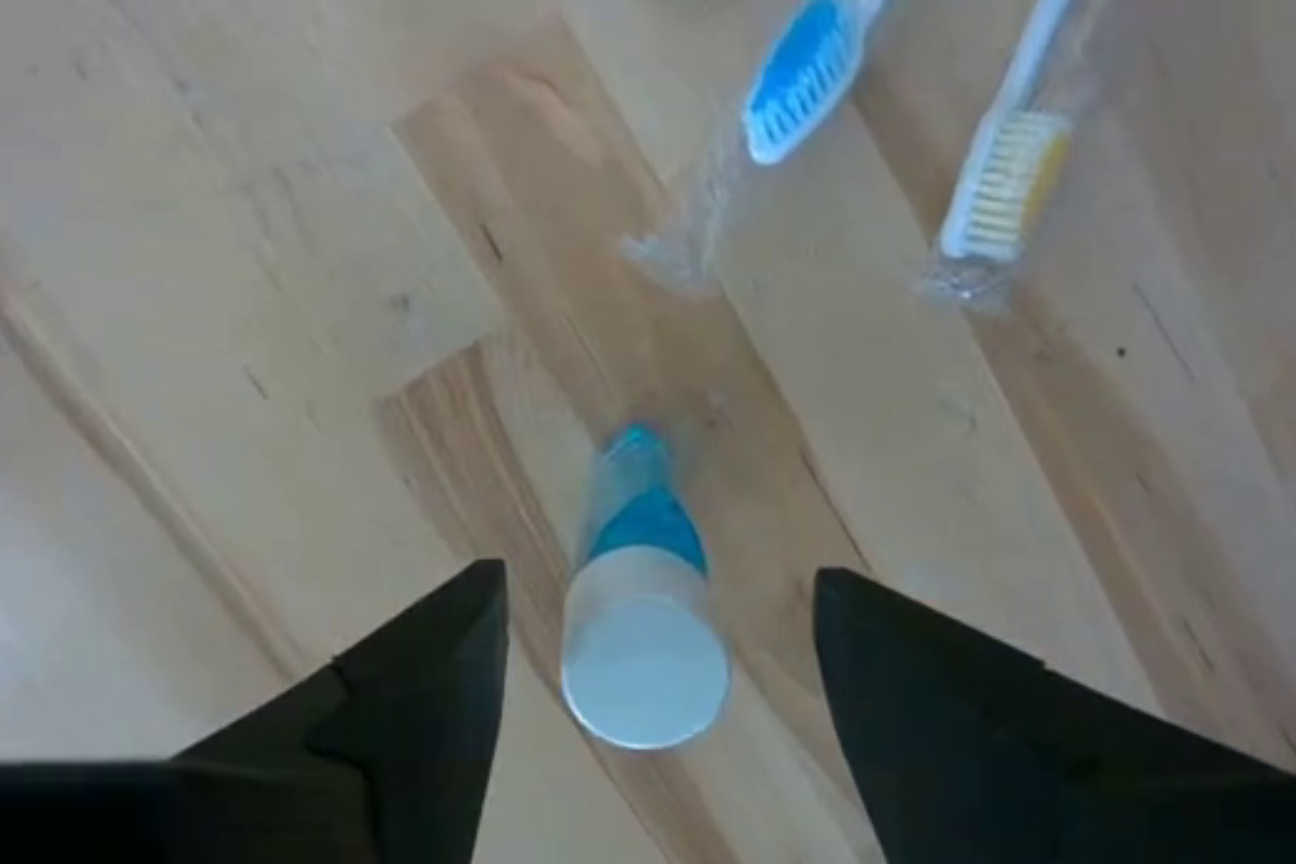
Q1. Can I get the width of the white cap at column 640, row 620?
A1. 2.1 centimetres

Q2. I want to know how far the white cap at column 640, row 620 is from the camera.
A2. 10.5 centimetres

